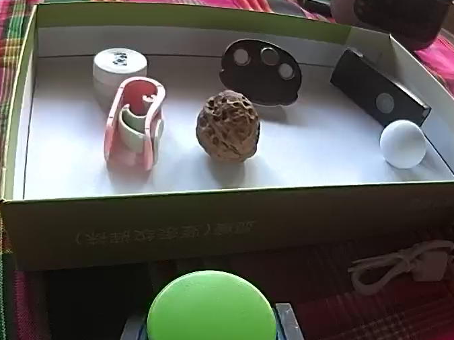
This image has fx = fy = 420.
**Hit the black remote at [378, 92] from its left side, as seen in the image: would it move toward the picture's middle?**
no

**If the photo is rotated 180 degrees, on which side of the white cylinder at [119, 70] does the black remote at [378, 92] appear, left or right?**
left

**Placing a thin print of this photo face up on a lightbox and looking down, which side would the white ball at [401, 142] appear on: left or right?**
right

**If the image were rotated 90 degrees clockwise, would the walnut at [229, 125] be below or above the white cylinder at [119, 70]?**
below

